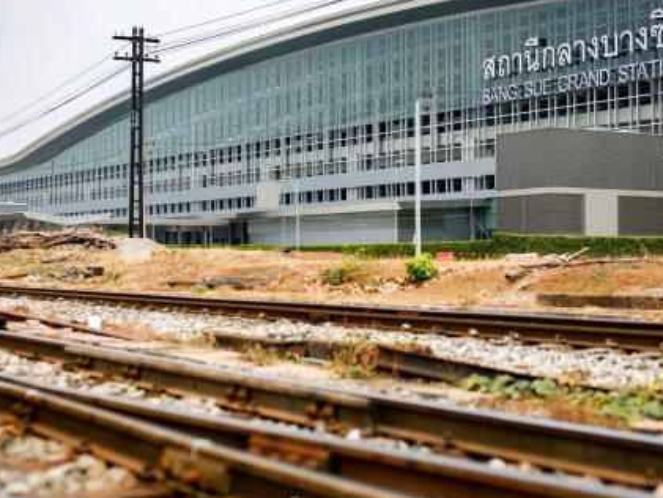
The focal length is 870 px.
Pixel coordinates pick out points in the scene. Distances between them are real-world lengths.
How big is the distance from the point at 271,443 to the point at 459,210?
217 feet

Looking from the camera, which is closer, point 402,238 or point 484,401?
point 484,401

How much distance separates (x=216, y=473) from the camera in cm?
530

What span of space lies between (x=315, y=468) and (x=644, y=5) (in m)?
71.5

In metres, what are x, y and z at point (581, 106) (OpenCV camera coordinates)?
(21.32, -12.14, 72.50)

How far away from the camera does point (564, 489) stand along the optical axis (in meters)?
4.58

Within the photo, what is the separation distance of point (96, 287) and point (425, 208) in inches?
1673

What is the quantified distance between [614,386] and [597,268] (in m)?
19.1

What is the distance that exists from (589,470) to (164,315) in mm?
14790

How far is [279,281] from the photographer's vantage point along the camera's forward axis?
32.4 meters

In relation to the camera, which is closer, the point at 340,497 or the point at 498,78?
the point at 340,497

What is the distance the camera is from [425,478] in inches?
208

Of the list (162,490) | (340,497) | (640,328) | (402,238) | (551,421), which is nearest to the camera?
(340,497)

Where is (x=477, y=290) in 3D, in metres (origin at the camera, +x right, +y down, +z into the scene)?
(4.63, 1.32, 27.26)

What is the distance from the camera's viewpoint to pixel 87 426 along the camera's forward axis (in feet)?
22.3

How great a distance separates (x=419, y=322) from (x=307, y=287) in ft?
45.5

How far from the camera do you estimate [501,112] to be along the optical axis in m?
77.5

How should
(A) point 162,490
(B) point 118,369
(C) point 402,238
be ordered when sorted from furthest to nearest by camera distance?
(C) point 402,238 > (B) point 118,369 > (A) point 162,490

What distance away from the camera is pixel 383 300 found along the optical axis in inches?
1002

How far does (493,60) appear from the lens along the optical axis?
78.0 metres

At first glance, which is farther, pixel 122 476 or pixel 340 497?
pixel 122 476

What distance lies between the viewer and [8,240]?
5175 cm

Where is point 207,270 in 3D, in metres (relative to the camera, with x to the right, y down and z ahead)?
(-5.46, 0.93, 38.68)
